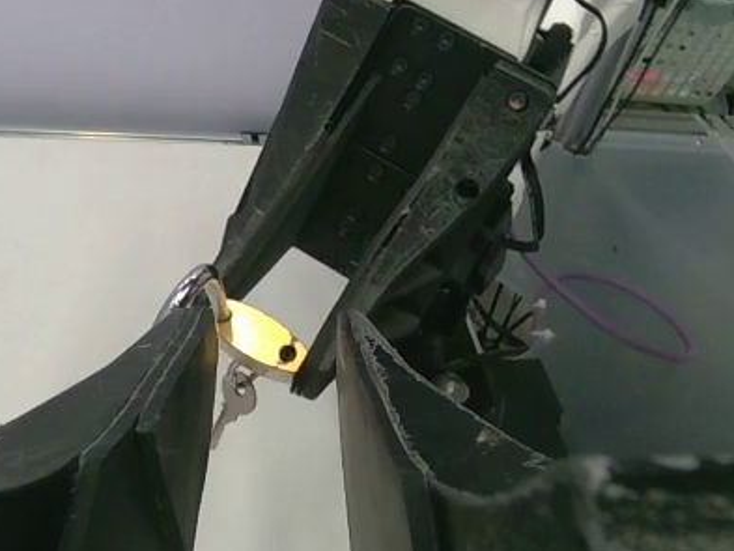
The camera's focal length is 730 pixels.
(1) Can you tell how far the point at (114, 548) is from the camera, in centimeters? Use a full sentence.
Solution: The camera sees the point at (114, 548) at a depth of 7.1cm.
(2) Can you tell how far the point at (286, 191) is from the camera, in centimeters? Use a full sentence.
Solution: The camera sees the point at (286, 191) at a depth of 23.1cm.
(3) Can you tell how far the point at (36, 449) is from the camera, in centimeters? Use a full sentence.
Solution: The camera sees the point at (36, 449) at a depth of 7.4cm.
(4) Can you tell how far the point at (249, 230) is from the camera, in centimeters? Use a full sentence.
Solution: The camera sees the point at (249, 230) at a depth of 22.5cm.
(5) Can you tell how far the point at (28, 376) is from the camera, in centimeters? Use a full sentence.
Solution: The camera sees the point at (28, 376) at a depth of 51.1cm.
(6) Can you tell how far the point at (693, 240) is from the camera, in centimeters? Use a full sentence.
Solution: The camera sees the point at (693, 240) at a depth of 79.6cm.
